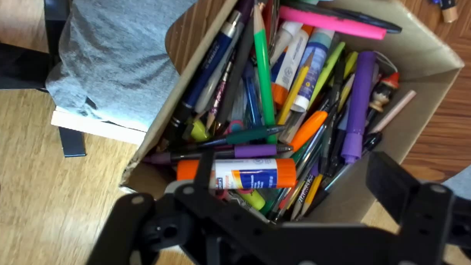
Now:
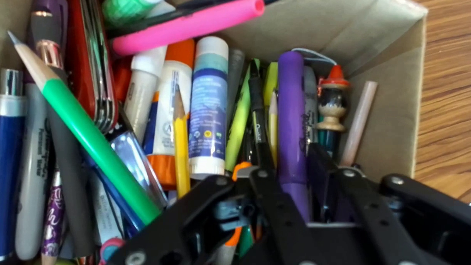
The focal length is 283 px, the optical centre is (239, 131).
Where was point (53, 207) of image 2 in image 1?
[220, 91]
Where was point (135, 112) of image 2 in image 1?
[274, 54]
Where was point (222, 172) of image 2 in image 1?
[305, 108]
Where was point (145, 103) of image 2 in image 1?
[279, 51]
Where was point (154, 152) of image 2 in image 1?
[276, 82]
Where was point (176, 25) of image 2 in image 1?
[329, 20]
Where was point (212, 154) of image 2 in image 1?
[306, 97]
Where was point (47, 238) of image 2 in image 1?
[214, 106]
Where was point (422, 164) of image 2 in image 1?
[411, 153]
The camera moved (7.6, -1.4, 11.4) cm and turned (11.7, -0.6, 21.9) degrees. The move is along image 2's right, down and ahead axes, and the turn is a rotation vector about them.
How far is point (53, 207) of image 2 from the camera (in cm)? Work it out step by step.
Same point in image 1: (220, 91)
Lens distortion: small
Without the rotation = (220, 91) rotated by (-11.7, 0.6, -21.9) degrees = (220, 157)
Disparity in x = 220 - 53 = 167 px
Pixels from centre = 220 - 239 = -19 px
Depth = (focal length * move right - pixels from centre * move ahead) / disparity = (283 * 7.6 - (-19) * 11.4) / 167 = (2150.8 - (-216.6)) / 167 = 2367.4 / 167 = 14.2 cm
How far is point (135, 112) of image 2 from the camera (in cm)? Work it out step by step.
Same point in image 1: (274, 54)
Lens distortion: small
Without the rotation = (274, 54) rotated by (-11.7, 0.6, -21.9) degrees = (256, 105)
Disparity in x = 256 - 135 = 121 px
Pixels from centre = 256 - 239 = 17 px
Depth = (focal length * move right - pixels from centre * move ahead) / disparity = (283 * 7.6 - 17 * 11.4) / 121 = (2150.8 - 193.8) / 121 = 1957 / 121 = 16.2 cm
